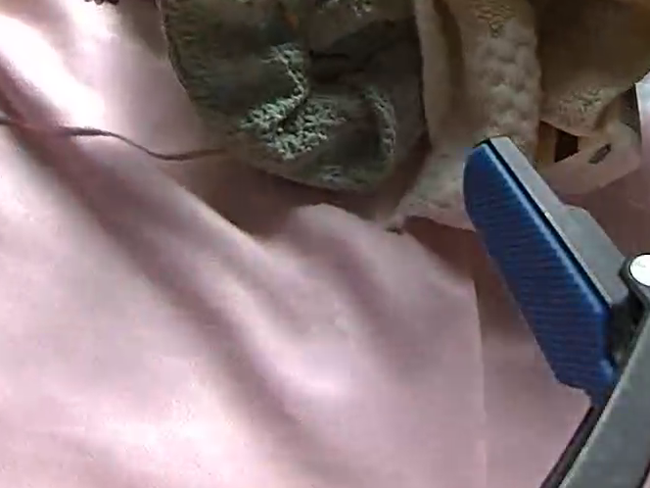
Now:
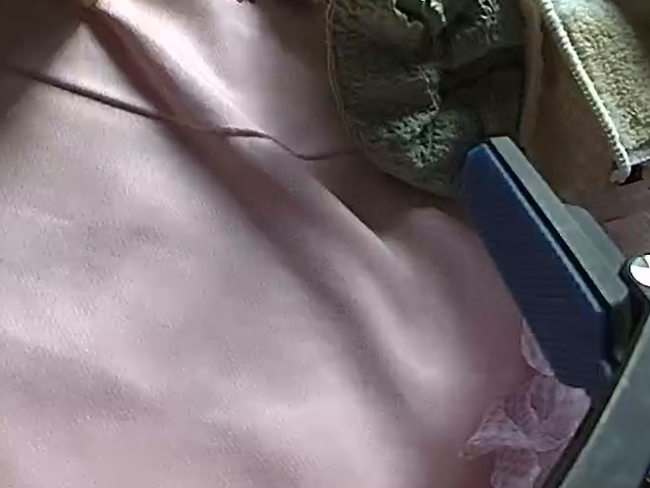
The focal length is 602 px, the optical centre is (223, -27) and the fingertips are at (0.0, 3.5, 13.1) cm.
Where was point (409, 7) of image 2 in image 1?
out of view
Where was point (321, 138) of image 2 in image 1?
[185, 136]
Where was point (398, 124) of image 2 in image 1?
[257, 113]
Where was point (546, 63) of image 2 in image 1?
[446, 35]
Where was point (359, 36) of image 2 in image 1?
[197, 20]
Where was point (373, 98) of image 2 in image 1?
[223, 86]
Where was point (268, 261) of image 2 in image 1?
[123, 268]
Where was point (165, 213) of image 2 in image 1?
[11, 217]
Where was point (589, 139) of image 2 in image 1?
[504, 114]
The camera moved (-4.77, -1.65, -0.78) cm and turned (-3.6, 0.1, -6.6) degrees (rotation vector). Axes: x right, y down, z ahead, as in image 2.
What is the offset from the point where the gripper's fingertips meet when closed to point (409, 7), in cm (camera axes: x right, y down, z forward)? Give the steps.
Same point in image 1: out of view, so can't triangulate
Estimated depth ≈ 16.3 cm
Right of the camera ≈ 5.2 cm
Down from the camera ≈ 1.0 cm
Offset = (right, down, depth) − fingertips = (5.2, 1.0, 16.3) − (0.0, 3.5, 13.1) = (5.2, -2.5, 3.2) cm
Is that point where the fingertips would close? no
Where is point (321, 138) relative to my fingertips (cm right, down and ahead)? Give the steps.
Same point in image 1: (185, 136)
Lens distortion: small
With the camera's turn undone = (185, 136) rotated by (3.6, -0.1, 6.6) degrees = (168, 91)
Shift in x = 168 − 321 = -153 px
Pixels from centre = 168 − 223 = -55 px
Depth = (focal length × move right − pixels from centre × move ahead) / shift = (602 × (-4.77) − (-55) × (-0.78)) / (-153) = (-2871.54 − 42.9) / (-153) = -2914.44 / (-153) = 19.0 cm
Right of the camera ≈ 3.2 cm
Down from the camera ≈ 5.4 cm
Offset = (right, down, depth) − fingertips = (3.2, 5.4, 19.0) − (0.0, 3.5, 13.1) = (3.2, 1.9, 5.9) cm
Is that point where the fingertips would close? no
